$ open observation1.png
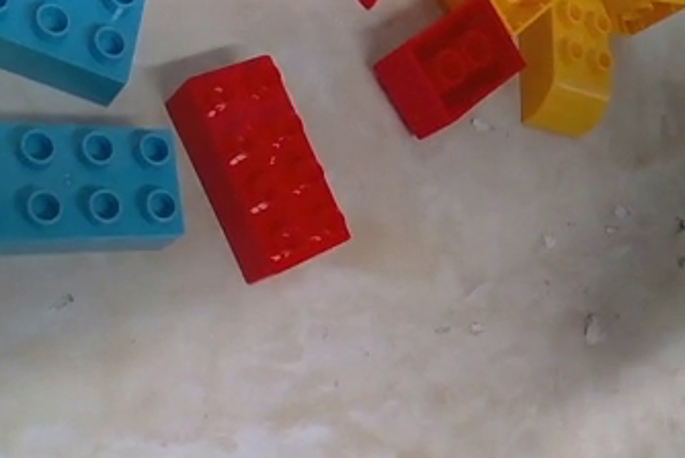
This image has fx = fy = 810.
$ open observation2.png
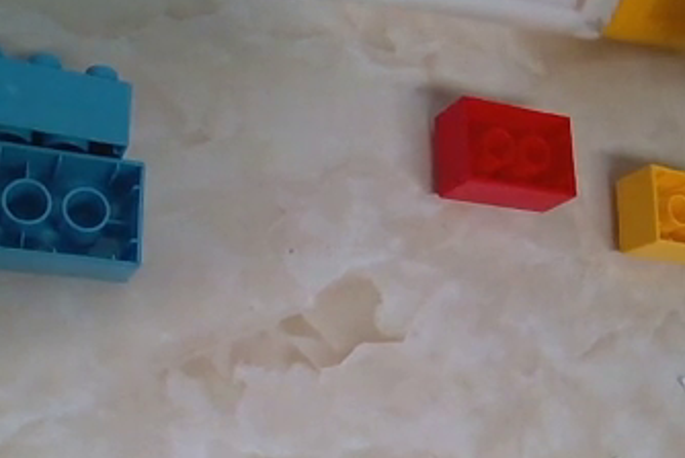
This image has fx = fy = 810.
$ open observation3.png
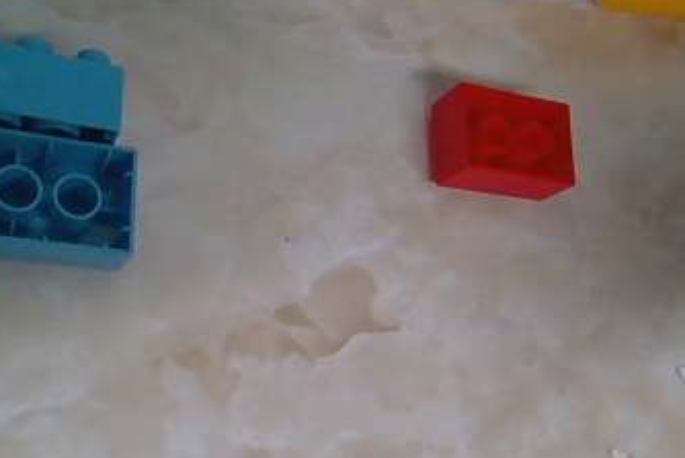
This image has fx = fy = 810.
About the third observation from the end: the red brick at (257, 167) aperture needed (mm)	37
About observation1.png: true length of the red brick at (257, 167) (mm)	64
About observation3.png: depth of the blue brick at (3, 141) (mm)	215
